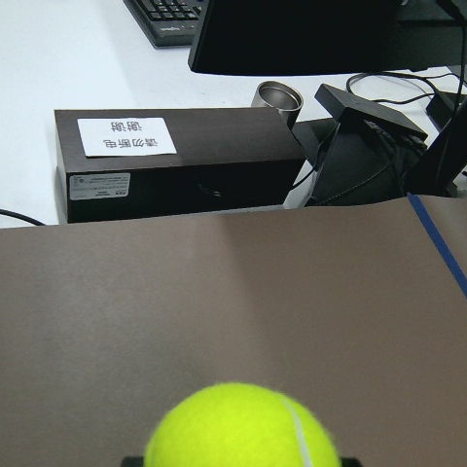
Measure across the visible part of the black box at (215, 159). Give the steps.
Real size ≈ 22.4 cm
Edge pixels: (58, 166), (303, 156)
Size in the image = √((303 - 58)² + (166 - 156)²) = 245 px
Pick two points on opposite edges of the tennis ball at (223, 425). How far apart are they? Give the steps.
Real size ≈ 4.7 cm
Edge pixels: (159, 425), (320, 425)
Size in the image = 320 - 159 = 161 px
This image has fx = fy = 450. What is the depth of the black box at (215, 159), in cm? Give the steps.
Distance = focal length × real size / size in the image = 450 × 22.4 / 245 = 41.1 cm
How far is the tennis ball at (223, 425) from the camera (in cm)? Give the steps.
Distance = focal length × real size / size in the image = 450 × 4.7 / 161 = 13.1 cm
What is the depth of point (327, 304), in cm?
29.4
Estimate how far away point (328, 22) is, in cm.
37.1
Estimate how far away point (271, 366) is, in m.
0.259
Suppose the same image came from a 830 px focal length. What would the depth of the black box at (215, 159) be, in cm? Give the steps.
Distance = focal length × real size / size in the image = 830 × 22.4 / 245 = 75.9 cm
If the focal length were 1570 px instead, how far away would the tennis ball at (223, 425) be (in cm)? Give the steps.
Distance = focal length × real size / size in the image = 1570 × 4.7 / 161 = 45.8 cm
